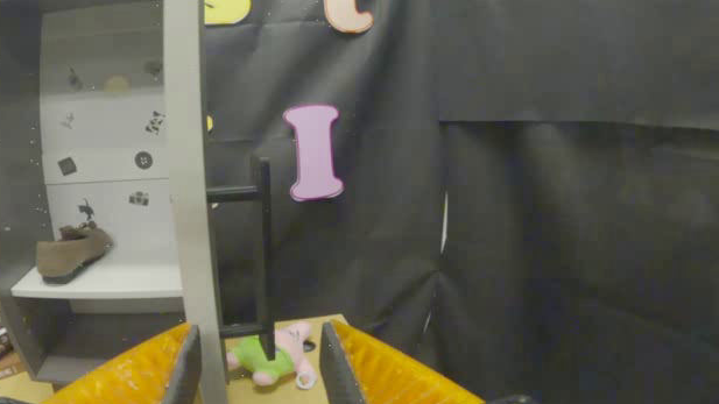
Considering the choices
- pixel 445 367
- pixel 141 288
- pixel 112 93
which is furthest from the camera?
pixel 445 367

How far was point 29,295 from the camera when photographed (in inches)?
16.94

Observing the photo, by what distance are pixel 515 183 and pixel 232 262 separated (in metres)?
0.92

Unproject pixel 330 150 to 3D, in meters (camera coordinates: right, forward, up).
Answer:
(-0.089, 1.203, 0.186)

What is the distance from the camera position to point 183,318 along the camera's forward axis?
76.6cm

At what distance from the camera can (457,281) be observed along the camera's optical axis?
134.1 centimetres

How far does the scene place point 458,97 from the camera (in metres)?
1.20

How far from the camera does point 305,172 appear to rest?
1185 millimetres

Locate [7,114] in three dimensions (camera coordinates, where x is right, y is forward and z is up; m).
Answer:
(-0.592, 0.433, 0.177)

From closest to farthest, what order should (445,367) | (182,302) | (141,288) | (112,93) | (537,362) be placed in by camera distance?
(141,288) < (112,93) < (182,302) < (537,362) < (445,367)

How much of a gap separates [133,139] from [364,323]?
109.8 centimetres

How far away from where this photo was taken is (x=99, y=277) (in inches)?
20.45

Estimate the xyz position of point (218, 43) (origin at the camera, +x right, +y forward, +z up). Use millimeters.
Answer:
(-401, 1008, 557)

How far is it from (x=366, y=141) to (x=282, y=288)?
63.1cm

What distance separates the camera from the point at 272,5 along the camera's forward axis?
1046 millimetres

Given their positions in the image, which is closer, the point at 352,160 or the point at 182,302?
the point at 182,302

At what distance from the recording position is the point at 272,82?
3.561ft

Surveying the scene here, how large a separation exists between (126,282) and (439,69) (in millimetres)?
1199

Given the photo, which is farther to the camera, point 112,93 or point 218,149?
point 218,149

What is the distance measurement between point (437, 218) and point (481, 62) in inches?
25.21

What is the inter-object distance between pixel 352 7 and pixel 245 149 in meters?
0.66

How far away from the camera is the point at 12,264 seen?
43.7cm

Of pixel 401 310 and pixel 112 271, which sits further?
pixel 401 310
